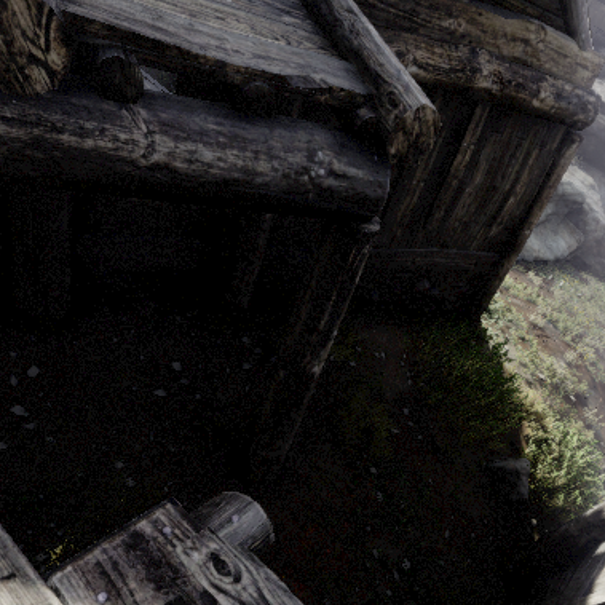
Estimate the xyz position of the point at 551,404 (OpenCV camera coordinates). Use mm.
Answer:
(4523, 1897, 8919)

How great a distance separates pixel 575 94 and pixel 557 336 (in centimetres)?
553

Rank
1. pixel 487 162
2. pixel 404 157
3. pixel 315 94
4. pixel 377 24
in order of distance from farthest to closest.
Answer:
pixel 487 162 > pixel 377 24 > pixel 404 157 > pixel 315 94

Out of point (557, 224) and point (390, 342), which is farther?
point (557, 224)

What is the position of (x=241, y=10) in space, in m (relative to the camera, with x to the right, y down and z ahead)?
(-0.39, -1.86, 3.71)

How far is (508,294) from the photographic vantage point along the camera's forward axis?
1179 centimetres

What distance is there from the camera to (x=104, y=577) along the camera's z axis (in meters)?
1.58

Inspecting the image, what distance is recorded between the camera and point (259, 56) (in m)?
3.27

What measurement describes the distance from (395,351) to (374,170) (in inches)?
173

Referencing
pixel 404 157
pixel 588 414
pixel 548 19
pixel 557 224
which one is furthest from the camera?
pixel 557 224

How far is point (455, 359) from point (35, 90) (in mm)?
6712

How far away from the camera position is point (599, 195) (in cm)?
1830

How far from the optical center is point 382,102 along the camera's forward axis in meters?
3.58

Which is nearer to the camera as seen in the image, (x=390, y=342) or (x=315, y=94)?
(x=315, y=94)

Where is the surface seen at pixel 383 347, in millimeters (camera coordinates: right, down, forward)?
(1231, 725, 7593)

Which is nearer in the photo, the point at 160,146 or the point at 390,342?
the point at 160,146

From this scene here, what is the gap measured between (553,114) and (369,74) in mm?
4461

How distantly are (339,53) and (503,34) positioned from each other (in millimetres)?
3137

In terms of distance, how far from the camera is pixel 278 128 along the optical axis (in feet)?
11.0

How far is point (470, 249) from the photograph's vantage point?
8.21 m

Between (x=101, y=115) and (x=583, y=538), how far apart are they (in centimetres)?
677

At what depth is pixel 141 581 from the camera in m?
1.58

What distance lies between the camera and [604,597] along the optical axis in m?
4.28
